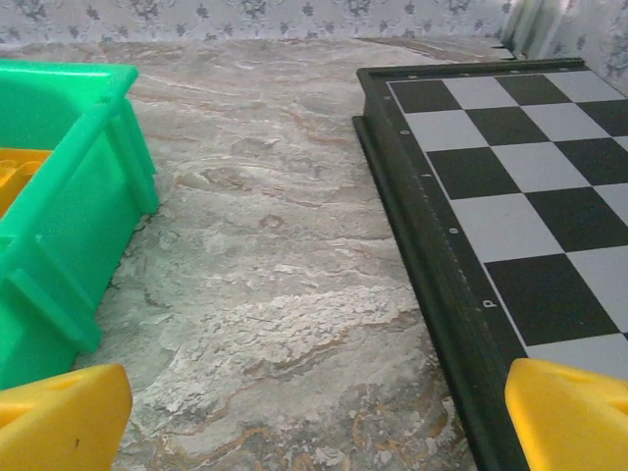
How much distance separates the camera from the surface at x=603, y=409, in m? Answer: roughly 0.066 m
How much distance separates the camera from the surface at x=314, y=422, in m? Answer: roughly 0.164 m
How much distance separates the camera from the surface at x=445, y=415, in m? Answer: roughly 0.166 m
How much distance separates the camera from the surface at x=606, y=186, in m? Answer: roughly 0.202 m
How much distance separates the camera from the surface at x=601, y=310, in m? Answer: roughly 0.154 m
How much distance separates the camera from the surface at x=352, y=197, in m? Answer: roughly 0.252 m
